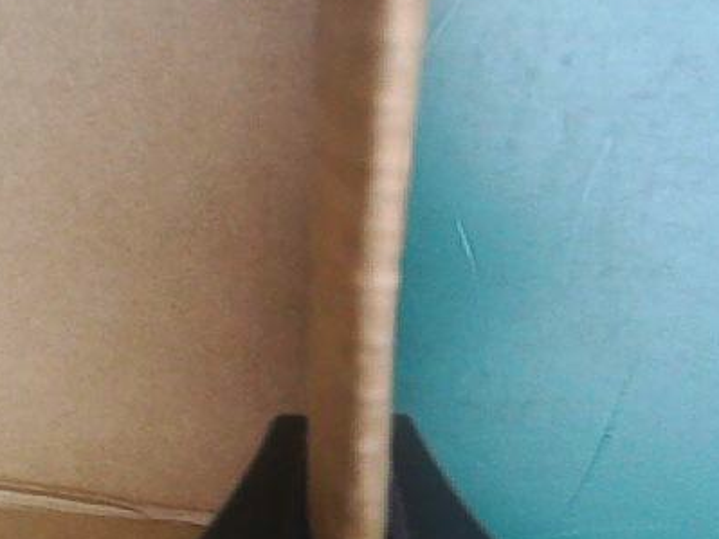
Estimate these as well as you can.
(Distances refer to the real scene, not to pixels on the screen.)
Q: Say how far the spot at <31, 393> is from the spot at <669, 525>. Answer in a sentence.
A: The distance separating the spot at <31, 393> and the spot at <669, 525> is roughly 14.4 cm.
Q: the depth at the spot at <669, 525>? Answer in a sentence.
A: The depth of the spot at <669, 525> is 20.8 cm.
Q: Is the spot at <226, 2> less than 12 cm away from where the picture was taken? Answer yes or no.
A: no
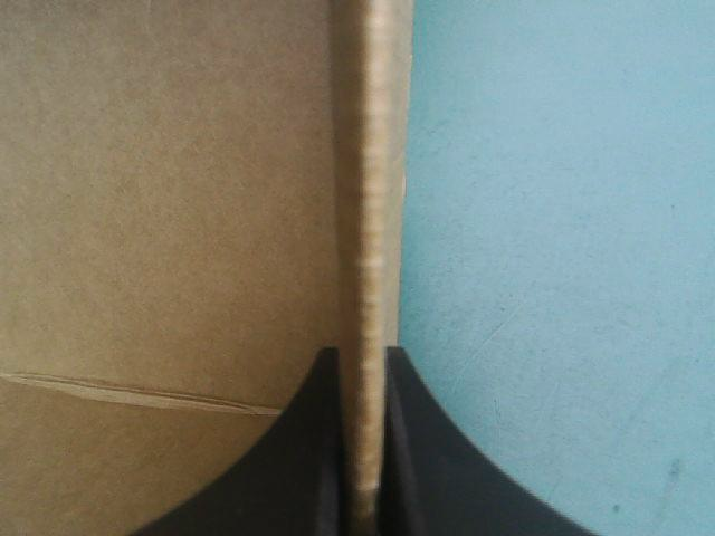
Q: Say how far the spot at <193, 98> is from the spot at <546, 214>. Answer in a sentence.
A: The distance separating the spot at <193, 98> and the spot at <546, 214> is roughly 23.2 cm.
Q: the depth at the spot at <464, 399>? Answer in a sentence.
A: The depth of the spot at <464, 399> is 31.1 cm.
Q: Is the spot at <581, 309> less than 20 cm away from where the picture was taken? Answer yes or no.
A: no
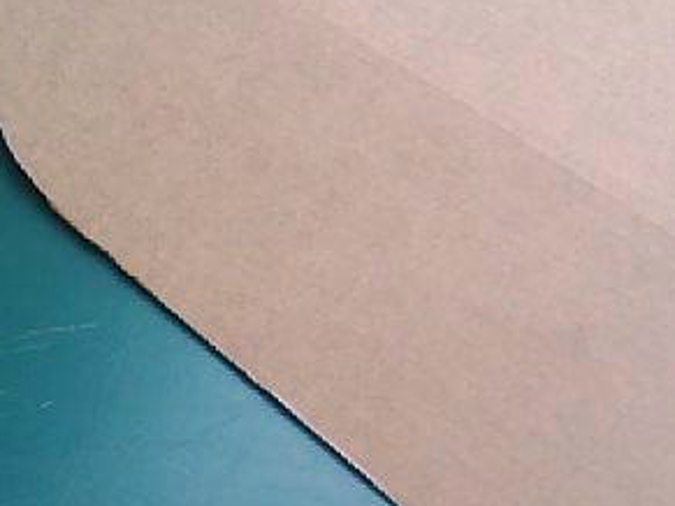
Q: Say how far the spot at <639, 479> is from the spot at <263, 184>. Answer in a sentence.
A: The distance separating the spot at <639, 479> and the spot at <263, 184> is roughly 13.8 cm.
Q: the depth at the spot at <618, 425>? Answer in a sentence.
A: The depth of the spot at <618, 425> is 31.1 cm.
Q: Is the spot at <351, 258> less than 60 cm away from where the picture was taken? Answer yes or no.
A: yes
